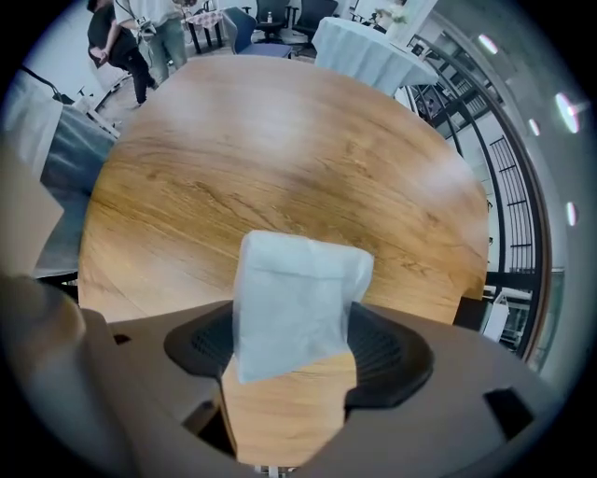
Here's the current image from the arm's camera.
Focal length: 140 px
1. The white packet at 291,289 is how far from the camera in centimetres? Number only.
7.7
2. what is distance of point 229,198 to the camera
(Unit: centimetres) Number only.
15.4
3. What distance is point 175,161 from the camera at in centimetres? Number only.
14.8
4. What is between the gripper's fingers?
A white packet
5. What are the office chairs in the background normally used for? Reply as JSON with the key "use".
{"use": "sitting on"}
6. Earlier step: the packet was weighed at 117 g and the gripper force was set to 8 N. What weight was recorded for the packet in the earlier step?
117 g
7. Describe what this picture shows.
A gripper with dark fingertips holds a white packet over a wooden table, with people, chairs and a cloth-covered table in the background.
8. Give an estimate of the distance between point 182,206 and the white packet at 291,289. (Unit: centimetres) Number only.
16.9
